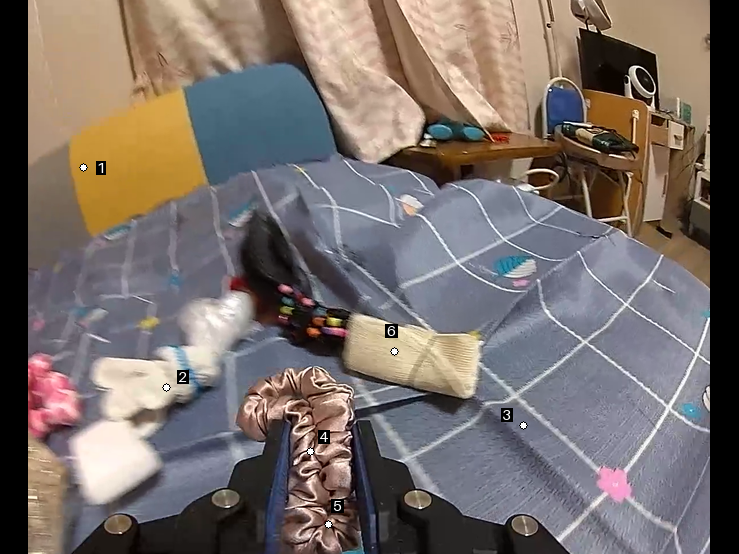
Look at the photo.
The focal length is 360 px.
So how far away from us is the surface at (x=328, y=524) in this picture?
Looks like 8.1 cm.
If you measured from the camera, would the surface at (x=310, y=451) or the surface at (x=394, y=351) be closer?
The surface at (x=310, y=451) sits closer.
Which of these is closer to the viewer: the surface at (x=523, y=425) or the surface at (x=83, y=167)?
The surface at (x=523, y=425), I think.
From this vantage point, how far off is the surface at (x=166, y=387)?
It's roughly 24.6 cm from the lens.
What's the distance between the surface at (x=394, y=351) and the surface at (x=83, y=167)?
Straight line: 101.3 cm.
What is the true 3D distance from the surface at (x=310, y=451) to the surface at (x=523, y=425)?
Around 18.1 cm.
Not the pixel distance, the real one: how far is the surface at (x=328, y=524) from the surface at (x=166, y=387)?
Just about 22.7 cm.
